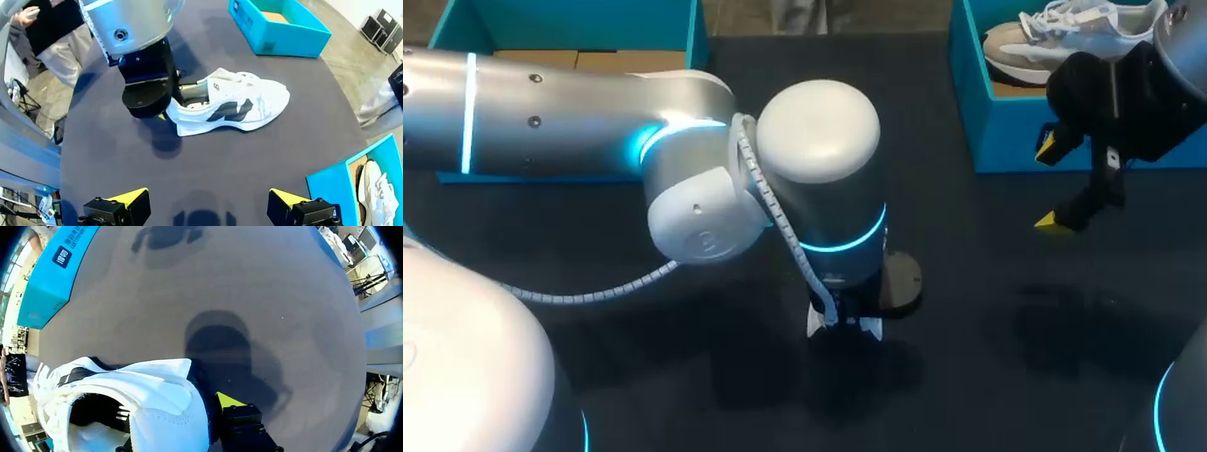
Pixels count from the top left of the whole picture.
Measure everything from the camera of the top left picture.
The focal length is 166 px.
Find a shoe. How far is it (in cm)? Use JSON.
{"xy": [235, 100], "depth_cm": 30.6}
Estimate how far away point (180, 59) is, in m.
0.479
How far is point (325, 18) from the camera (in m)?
2.514
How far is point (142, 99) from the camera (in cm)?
20.1
